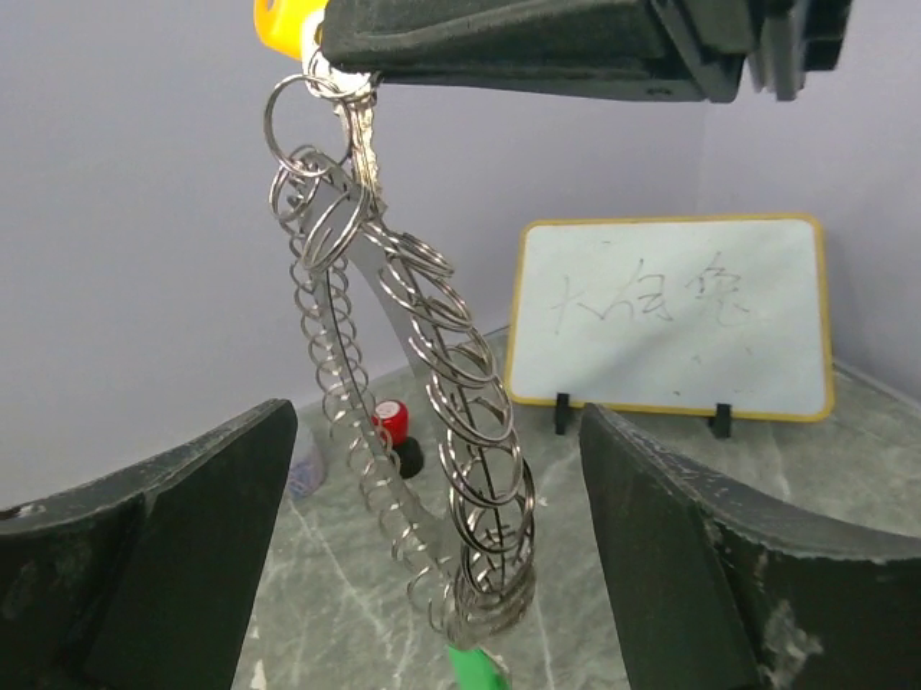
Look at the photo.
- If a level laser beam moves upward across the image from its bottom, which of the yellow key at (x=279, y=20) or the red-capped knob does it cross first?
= the red-capped knob
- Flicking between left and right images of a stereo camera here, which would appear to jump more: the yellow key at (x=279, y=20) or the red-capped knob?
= the yellow key
